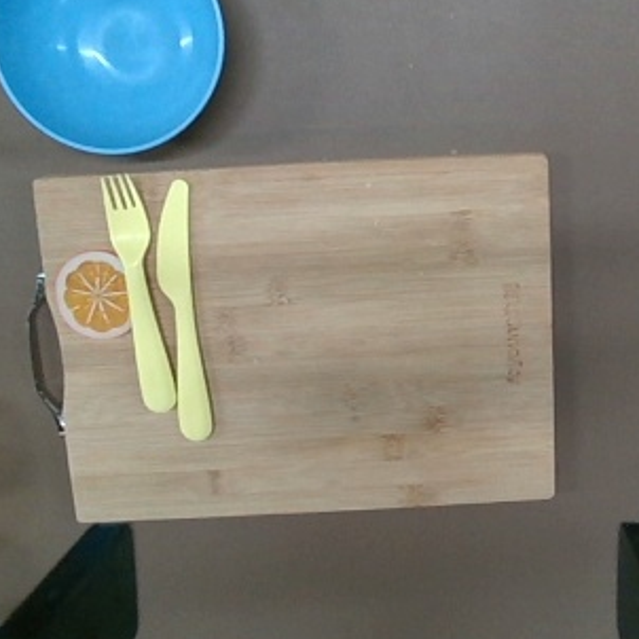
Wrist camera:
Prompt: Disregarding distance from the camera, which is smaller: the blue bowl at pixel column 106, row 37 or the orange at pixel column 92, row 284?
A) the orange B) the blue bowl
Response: A

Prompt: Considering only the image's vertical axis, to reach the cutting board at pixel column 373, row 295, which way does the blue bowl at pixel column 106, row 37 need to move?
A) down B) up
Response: A

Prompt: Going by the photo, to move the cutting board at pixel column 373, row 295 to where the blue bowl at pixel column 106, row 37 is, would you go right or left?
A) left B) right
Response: A

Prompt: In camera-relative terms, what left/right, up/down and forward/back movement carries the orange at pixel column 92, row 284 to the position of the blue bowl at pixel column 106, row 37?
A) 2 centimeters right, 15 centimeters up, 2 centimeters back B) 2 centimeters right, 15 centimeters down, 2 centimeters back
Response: A

